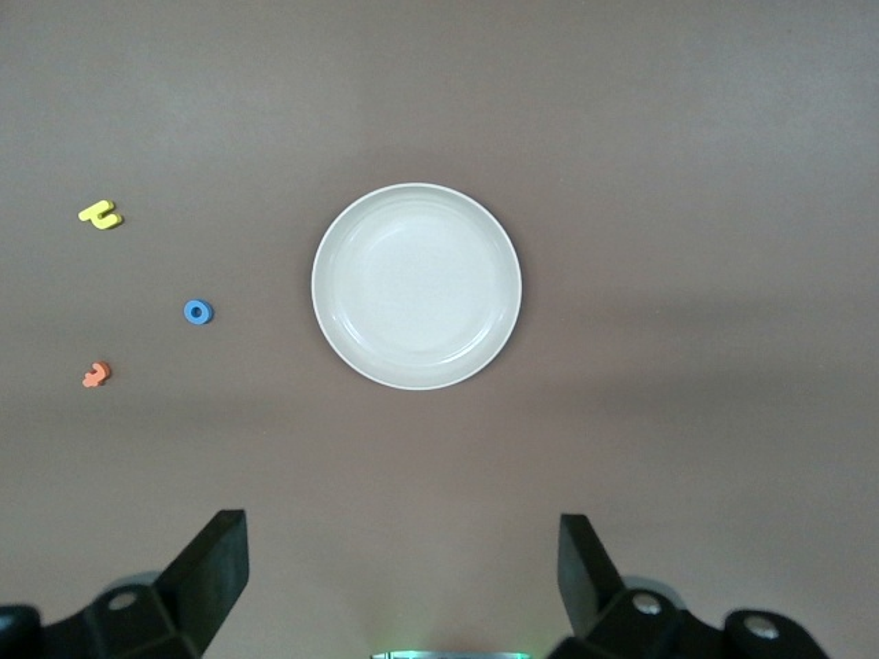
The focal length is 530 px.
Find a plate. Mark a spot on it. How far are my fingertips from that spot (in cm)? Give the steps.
Where the fingertips would meet: at (408, 525), depth ≈ 16.4 cm
Plate: at (416, 278), depth ≈ 51.9 cm
Forward = object depth − fingertip depth = 51.9 − 16.4 = 35.5 cm
Right of the fingertips ≈ -1.5 cm
Down from the fingertips ≈ -11.2 cm
Straight-line distance = √(forward² + right² + down²) = √(35.5² + (-1.5)² + (-11.2)²) = 37.3 cm
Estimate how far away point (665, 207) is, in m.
0.499
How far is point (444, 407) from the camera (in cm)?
55.8
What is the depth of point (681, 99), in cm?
47.5
